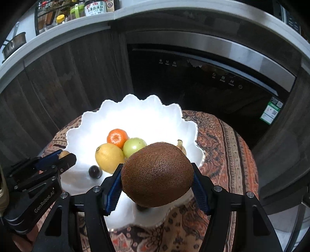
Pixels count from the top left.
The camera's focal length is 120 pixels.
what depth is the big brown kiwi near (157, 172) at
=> The camera sees the big brown kiwi near (157, 172) at a depth of 8.1 cm.
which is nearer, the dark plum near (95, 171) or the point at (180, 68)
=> Measured from the camera, the closer of the dark plum near (95, 171) and the point at (180, 68) is the dark plum near (95, 171).
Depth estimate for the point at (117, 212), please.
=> From the viewpoint of this photo, the point at (117, 212) is 16.2 cm away.
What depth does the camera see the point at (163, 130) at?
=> The picture puts the point at (163, 130) at a depth of 27.0 cm.
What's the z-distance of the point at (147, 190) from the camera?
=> The point at (147, 190) has a depth from the camera of 7.9 cm.
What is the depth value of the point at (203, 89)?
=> By my estimate, the point at (203, 89) is 34.2 cm from the camera.
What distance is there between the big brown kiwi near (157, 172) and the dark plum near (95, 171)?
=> The straight-line distance between the big brown kiwi near (157, 172) and the dark plum near (95, 171) is 18.3 cm.
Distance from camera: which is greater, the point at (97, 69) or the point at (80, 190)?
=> For the point at (97, 69) versus the point at (80, 190), the deeper object is the point at (97, 69).
